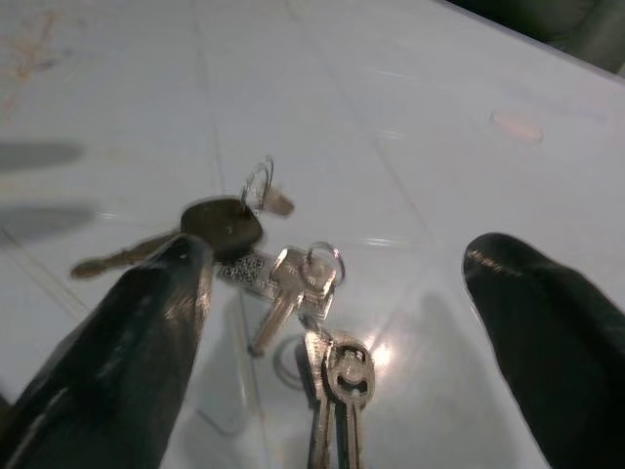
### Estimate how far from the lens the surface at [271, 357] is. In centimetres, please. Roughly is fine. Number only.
14

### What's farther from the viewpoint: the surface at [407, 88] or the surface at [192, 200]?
surface at [407, 88]

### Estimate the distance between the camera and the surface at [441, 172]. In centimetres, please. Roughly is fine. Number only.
26

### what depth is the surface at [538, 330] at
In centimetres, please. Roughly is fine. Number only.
7

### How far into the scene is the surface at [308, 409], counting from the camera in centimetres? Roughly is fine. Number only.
13

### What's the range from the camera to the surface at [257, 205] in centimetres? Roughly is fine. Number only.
19

